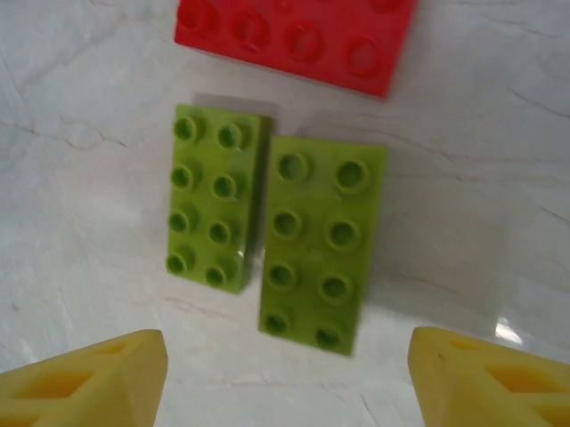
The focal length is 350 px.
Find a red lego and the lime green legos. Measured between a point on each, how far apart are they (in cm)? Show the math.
Red lego: at (298, 36), depth ≈ 8.9 cm
Lime green legos: at (322, 245), depth ≈ 10.0 cm
Gap across the image ≈ 5.5 cm
Depth gap = 10.0 − 8.9 = 1.1 cm
Straight-line distance = √(gap across the image² + depth gap²) = √(5.5² + 1.1²) = 5.6 cm
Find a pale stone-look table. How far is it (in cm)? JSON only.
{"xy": [499, 178], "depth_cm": 9.9}
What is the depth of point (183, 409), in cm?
16.0
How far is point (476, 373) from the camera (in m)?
0.07
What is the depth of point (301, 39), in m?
0.09
